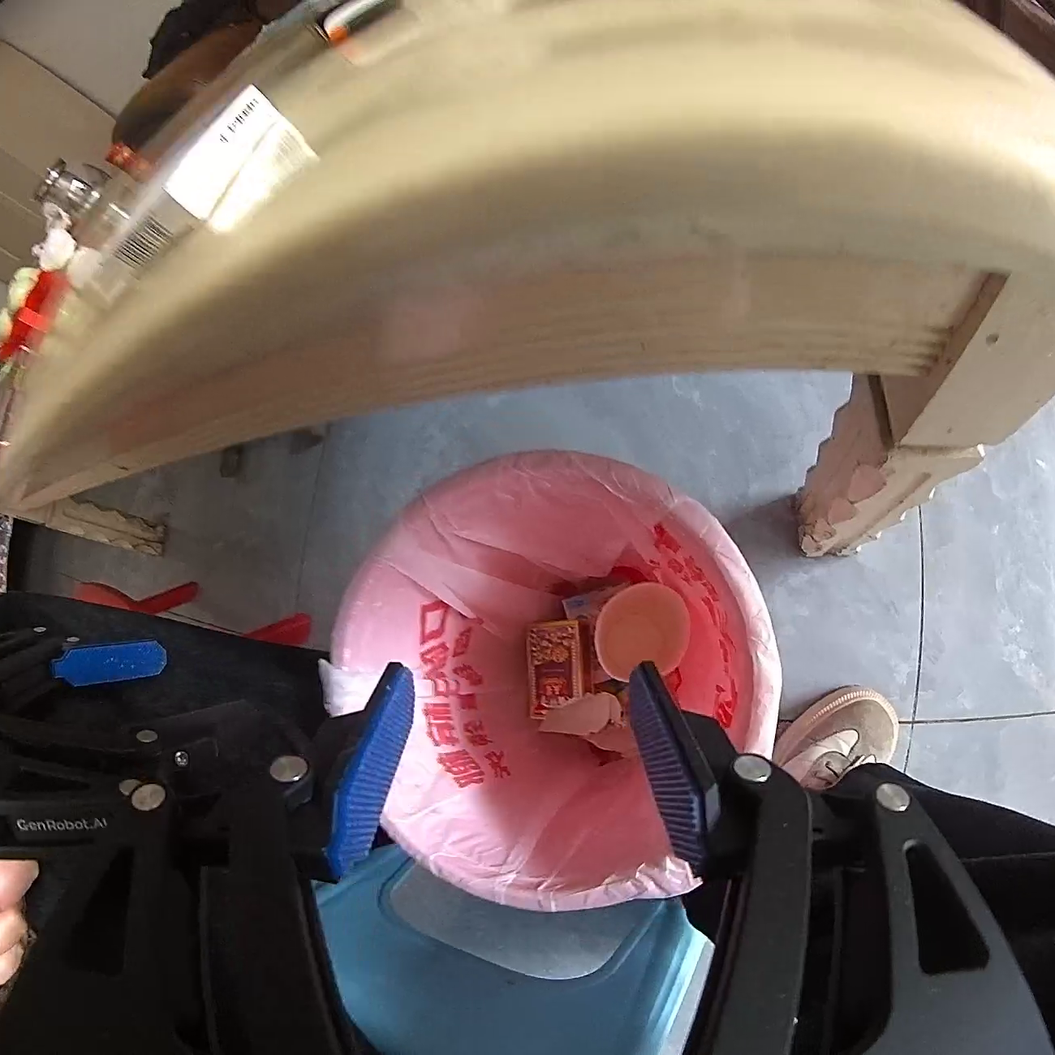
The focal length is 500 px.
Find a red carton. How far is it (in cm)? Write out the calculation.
Pixel: (553, 665)
Edge pixels: (557, 621), (563, 705)
Size in the image = √((563 − 557)² + (705 − 621)²) = 84 px
Physical size ≈ 7.5 cm
Distance from the camera = focal length × physical size / size in the image = 500 × 7.5 / 84 = 44.6 cm
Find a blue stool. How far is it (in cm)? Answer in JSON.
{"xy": [510, 957], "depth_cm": 29.9}
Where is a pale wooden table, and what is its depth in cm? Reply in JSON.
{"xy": [525, 284], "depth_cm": 10.8}
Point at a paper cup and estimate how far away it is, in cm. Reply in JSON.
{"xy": [643, 634], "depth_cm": 35.8}
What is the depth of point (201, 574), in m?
0.795
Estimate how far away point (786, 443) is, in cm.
47.8
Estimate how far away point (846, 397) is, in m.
0.459
